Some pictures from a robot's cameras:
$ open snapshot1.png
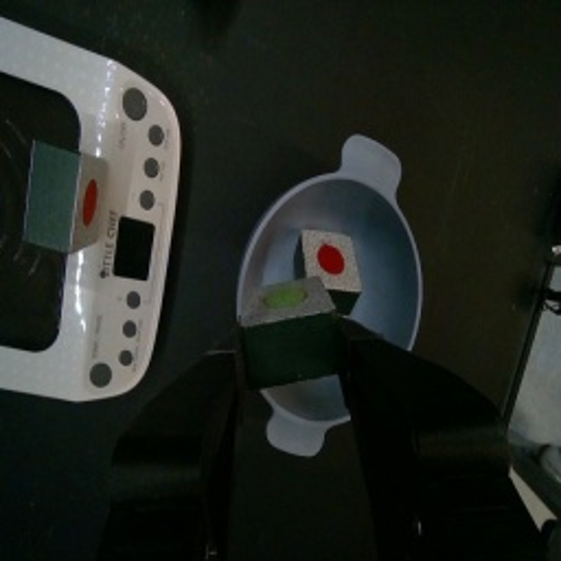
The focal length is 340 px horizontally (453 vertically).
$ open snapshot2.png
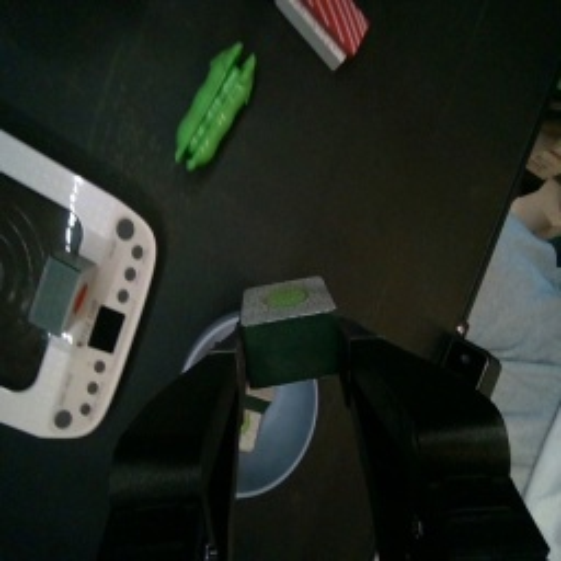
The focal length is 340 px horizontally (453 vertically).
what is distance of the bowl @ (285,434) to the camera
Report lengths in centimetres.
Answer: 31.2 centimetres
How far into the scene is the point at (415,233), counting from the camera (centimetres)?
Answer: 35.8 centimetres
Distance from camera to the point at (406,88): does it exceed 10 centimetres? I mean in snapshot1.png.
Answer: Yep
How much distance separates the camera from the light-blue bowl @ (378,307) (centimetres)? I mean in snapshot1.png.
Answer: 24.3 centimetres
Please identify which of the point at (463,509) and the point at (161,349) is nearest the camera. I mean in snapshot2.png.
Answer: The point at (463,509)
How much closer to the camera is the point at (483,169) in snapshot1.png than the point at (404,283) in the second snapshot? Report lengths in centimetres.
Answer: 9.1 centimetres
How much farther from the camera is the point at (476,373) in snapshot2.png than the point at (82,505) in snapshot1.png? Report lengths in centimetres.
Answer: 9.3 centimetres
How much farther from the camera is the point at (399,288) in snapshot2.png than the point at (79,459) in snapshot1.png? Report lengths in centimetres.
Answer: 11.5 centimetres
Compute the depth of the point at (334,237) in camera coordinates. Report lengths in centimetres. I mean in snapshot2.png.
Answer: 33.7 centimetres
